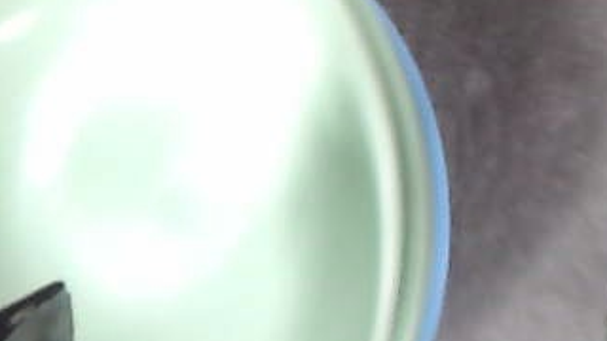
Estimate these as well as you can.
To be level with the green bowl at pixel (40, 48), the gripper must still advance 8 cm.
The left-right offset of the green bowl with respect to the end effector is 7 cm left.
According to the wrist camera, the green bowl sits relative to the claw's center line at 2 cm up.
